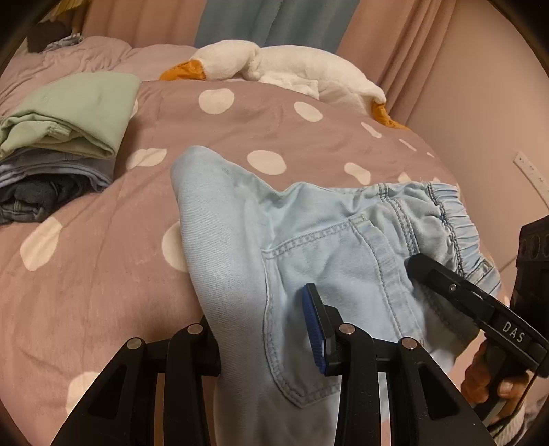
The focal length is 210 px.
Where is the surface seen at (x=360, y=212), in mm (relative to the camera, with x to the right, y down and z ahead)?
(64, -16, 146)

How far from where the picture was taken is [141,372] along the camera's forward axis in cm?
5.0

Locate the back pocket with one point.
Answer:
(318,292)

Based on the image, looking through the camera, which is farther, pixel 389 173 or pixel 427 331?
pixel 389 173

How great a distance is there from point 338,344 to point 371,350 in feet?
0.044

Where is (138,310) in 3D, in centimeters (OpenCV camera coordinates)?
(-11.0, 6.2, 13.8)

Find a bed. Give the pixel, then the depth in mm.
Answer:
(103,274), 143 mm

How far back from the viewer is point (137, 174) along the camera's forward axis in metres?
0.228

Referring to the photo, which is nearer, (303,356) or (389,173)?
(303,356)

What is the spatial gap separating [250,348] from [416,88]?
1.715 meters

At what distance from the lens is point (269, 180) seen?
0.298 m

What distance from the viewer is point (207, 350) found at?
0.070 meters

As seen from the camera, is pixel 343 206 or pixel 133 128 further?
pixel 133 128

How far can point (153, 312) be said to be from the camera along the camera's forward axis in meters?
0.143

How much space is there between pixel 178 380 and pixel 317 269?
0.314ft

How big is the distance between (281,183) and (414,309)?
0.240 m

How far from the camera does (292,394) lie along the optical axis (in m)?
0.086

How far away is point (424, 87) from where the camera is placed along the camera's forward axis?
93.7 centimetres

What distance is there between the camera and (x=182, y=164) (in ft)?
0.373

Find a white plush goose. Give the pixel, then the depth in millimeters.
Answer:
[291, 69], 494 millimeters
